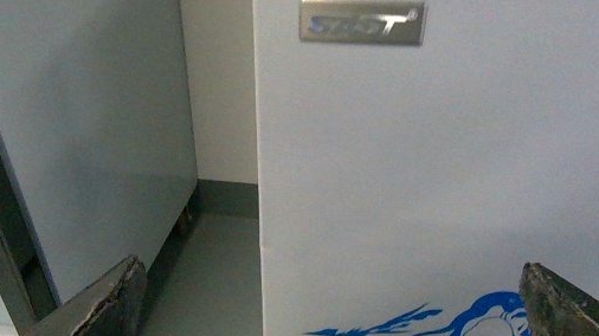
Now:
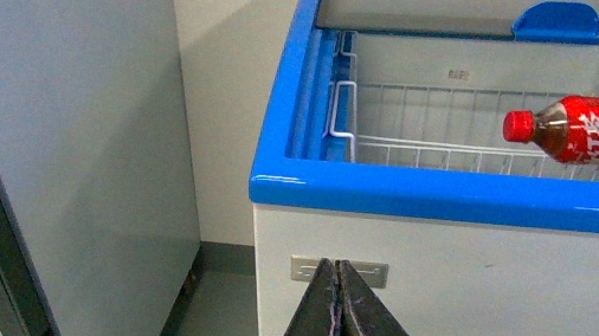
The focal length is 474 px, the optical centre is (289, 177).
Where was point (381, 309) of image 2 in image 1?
on the gripper
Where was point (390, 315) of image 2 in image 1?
on the gripper
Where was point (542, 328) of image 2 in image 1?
hidden
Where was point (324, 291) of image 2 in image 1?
on the gripper
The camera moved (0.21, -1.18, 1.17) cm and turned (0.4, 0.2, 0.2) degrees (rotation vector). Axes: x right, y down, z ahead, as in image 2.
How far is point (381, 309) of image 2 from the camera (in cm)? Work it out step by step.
In image 1: it moves with the camera, so can't triangulate
Depth ≈ 8.3 cm
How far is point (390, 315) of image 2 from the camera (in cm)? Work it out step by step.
In image 1: it moves with the camera, so can't triangulate
Depth ≈ 8.2 cm
